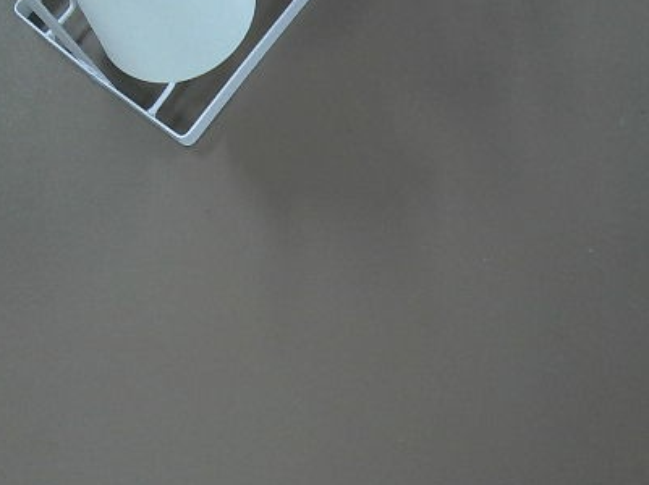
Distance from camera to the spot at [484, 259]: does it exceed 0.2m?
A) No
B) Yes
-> B
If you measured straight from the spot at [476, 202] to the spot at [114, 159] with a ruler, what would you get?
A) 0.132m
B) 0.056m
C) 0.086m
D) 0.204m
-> D
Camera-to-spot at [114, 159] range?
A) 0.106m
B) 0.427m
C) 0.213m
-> B
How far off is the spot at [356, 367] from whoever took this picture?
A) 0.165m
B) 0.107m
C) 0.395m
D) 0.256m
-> C
